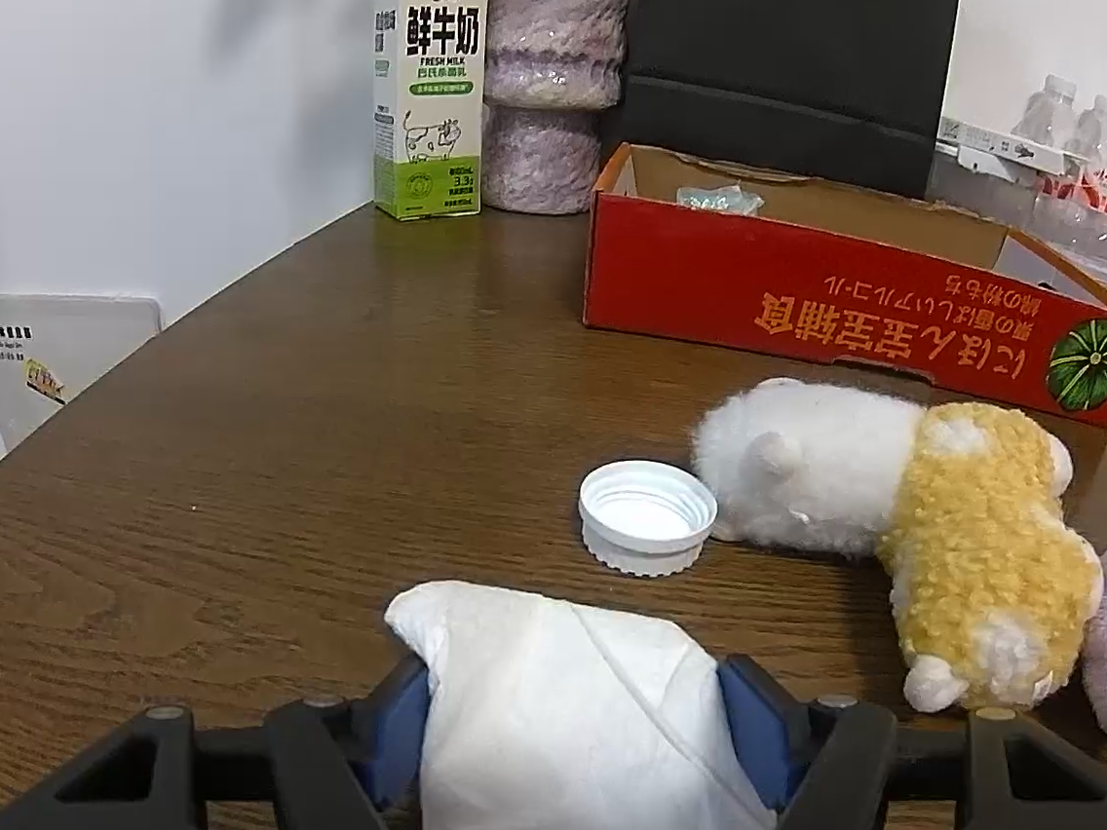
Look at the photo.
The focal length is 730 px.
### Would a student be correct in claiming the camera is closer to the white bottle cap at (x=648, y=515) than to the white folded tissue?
No

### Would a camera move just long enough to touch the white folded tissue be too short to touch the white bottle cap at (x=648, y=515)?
Yes

